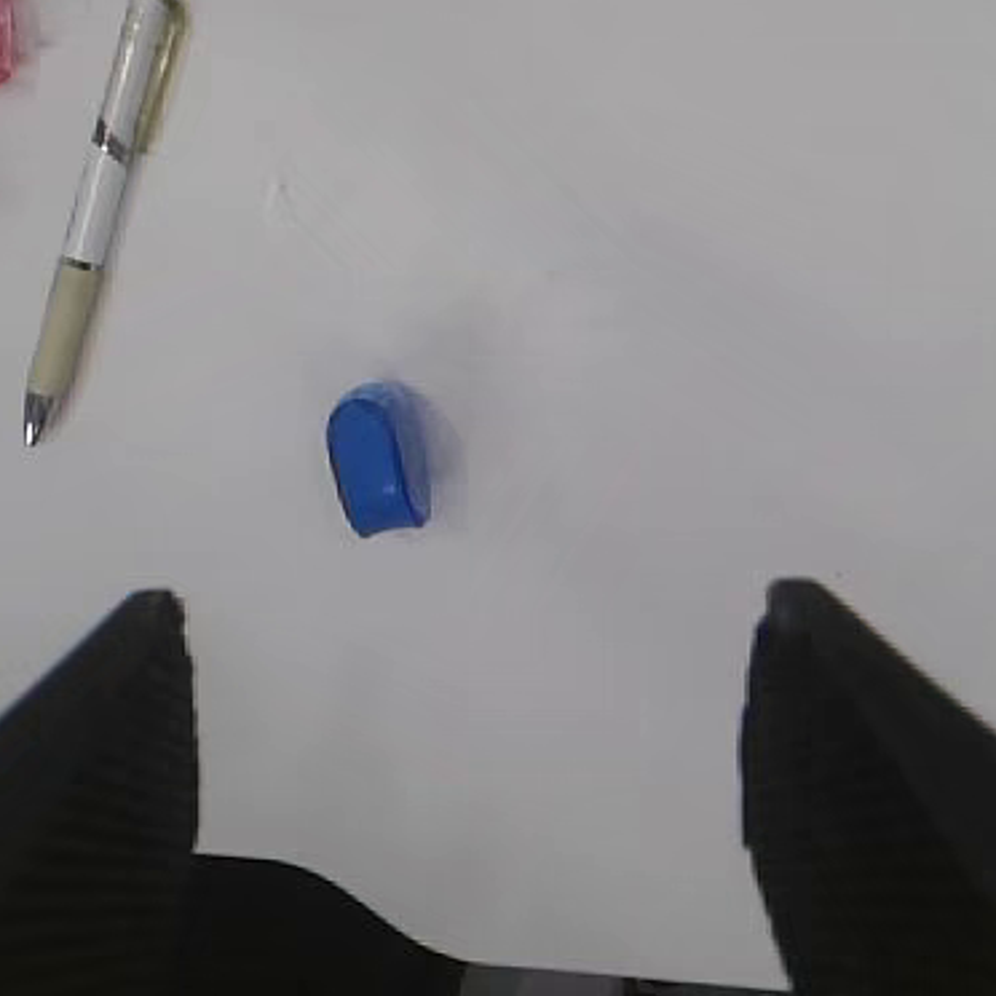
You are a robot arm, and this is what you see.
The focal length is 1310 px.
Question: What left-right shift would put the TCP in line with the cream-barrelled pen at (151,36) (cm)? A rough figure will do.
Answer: 8cm to the left

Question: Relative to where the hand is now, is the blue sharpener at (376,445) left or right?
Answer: left

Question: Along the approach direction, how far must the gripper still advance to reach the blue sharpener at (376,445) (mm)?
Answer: 196mm

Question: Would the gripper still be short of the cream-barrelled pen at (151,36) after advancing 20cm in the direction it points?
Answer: yes

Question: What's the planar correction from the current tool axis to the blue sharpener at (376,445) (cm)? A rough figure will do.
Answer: 2cm to the left and 9cm down

